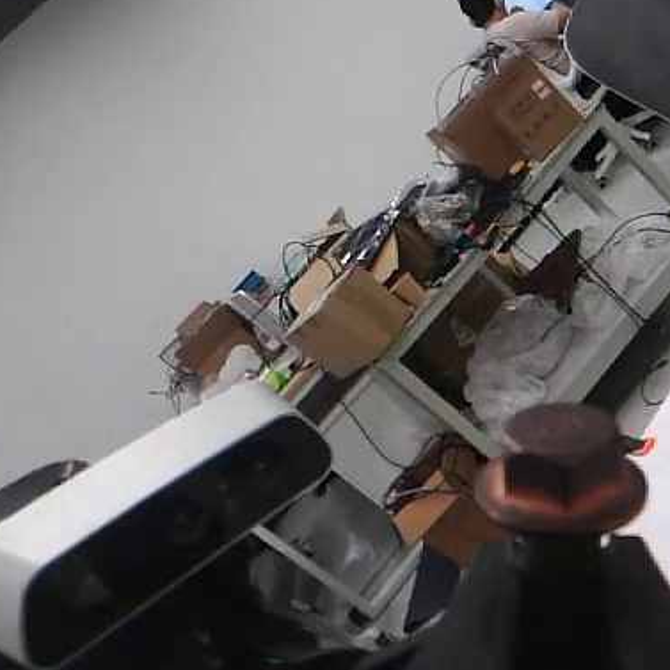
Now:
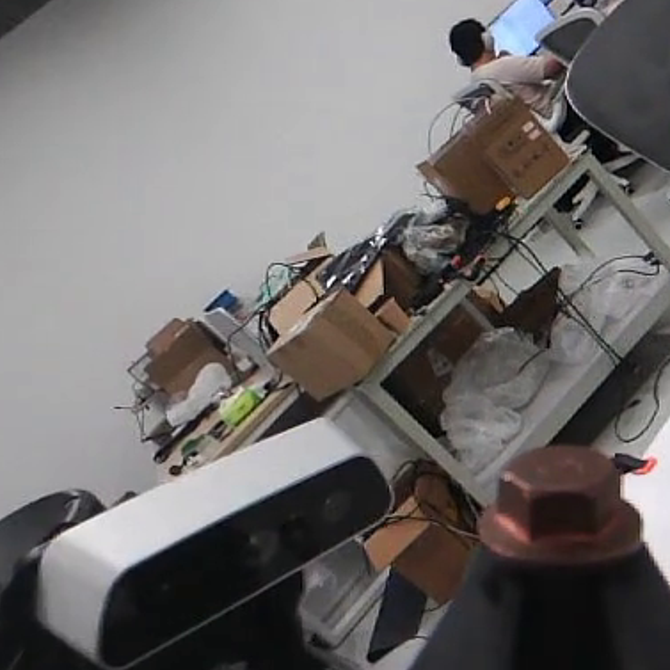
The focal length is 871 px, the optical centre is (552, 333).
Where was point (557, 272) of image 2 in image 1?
[577, 235]
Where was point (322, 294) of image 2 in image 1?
[339, 271]
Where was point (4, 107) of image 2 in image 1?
[17, 98]
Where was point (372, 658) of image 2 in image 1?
[408, 630]
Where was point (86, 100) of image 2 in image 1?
[97, 86]
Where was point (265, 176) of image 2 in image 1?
[280, 153]
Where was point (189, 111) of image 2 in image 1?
[199, 91]
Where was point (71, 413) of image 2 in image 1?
[106, 399]
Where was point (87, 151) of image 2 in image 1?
[102, 138]
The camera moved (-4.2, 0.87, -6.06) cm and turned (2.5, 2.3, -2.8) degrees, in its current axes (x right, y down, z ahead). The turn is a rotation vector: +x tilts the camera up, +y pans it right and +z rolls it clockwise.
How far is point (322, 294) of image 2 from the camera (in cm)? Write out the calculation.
Match in image 1: (339, 271)
Lens distortion: small
With the camera's turn undone = (339, 271) rotated by (-2.5, -2.3, 2.8) degrees = (305, 297)
Parallax in x = 305 − 322 = -17 px
Pixels from centre = 305 − 552 = -247 px
Depth = (focal length × move right − pixels from centre × move ahead) ÷ parallax = (871 × (-4.2) − (-247) × (-6.06)) ÷ (-17) = (-3658.2 − 1496.82) ÷ (-17) = -5155.02 ÷ (-17) = 303.2 cm
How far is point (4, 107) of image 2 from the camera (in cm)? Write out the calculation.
Match in image 1: (17, 98)
Lens distortion: small
With the camera's turn undone = (17, 98) rotated by (-2.5, -2.3, 2.8) degrees = (-14, 106)
Parallax in x = -14 − 4 = -18 px
Pixels from centre = -14 − 552 = -566 px
Depth = (focal length × move right − pixels from centre × move ahead) ÷ parallax = (871 × (-4.2) − (-566) × (-6.06)) ÷ (-18) = (-3658.2 − 3429.96) ÷ (-18) = -7088.16 ÷ (-18) = 393.8 cm
